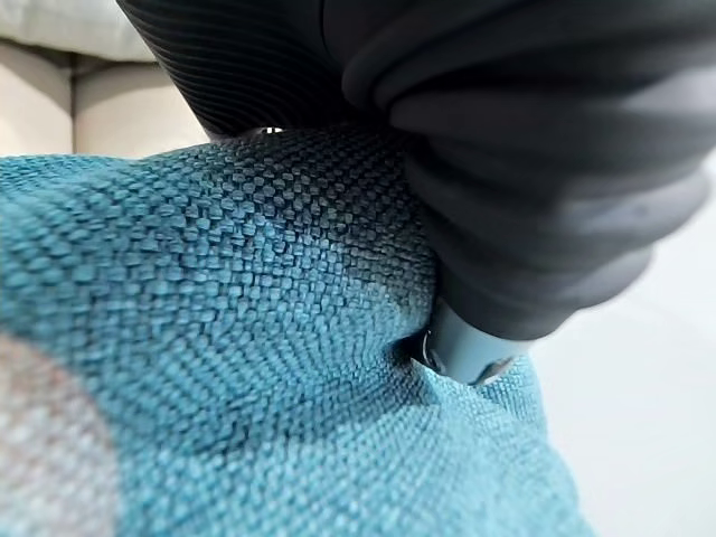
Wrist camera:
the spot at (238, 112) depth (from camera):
9.3cm
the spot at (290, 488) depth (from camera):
6.5cm
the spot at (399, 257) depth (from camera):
7.3cm
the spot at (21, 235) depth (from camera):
5.1cm
